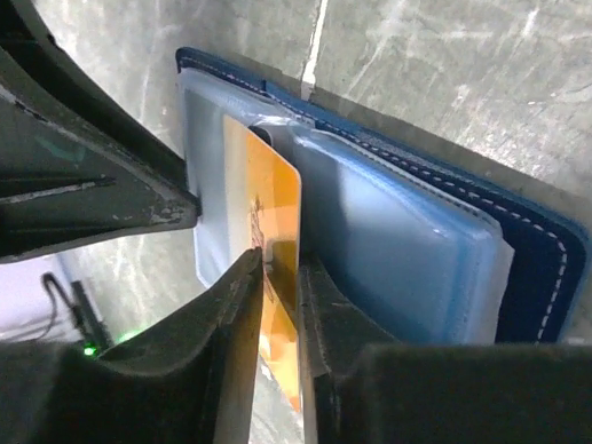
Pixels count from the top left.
What's the distance from my viewpoint to pixel (x=277, y=196) (centimetres)? Answer: 13.6 cm
Of the two, pixel (x=18, y=209) and pixel (x=255, y=434), which is closest to the camera? Answer: pixel (x=18, y=209)
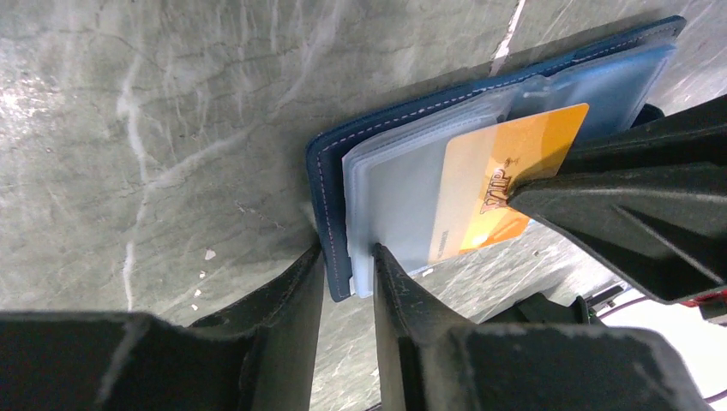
What's the distance from my viewpoint to pixel (x=213, y=52) (centimetres)? Answer: 8.1 cm
Of the two, pixel (x=339, y=171) and pixel (x=120, y=29), which is closest to the camera? Answer: pixel (x=120, y=29)
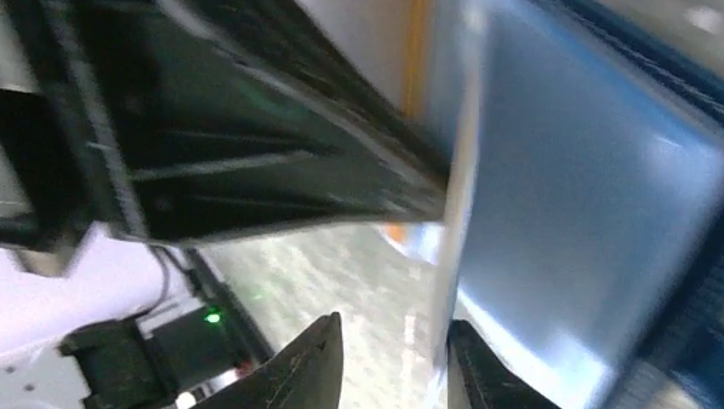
What's the distance from my viewpoint to pixel (x=351, y=195) (centimetres)? Answer: 16.5 cm
Of the two, pixel (x=225, y=203) and pixel (x=398, y=374), which is closest to the camera? Answer: pixel (x=225, y=203)
